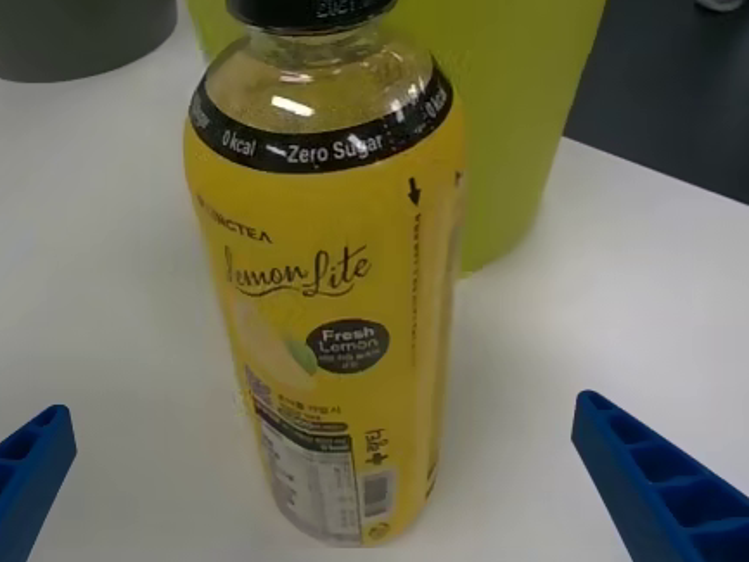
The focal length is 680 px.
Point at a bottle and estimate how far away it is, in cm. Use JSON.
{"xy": [326, 178], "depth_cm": 12.3}
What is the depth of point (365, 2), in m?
0.12
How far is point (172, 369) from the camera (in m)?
0.29
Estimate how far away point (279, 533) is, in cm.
23.6
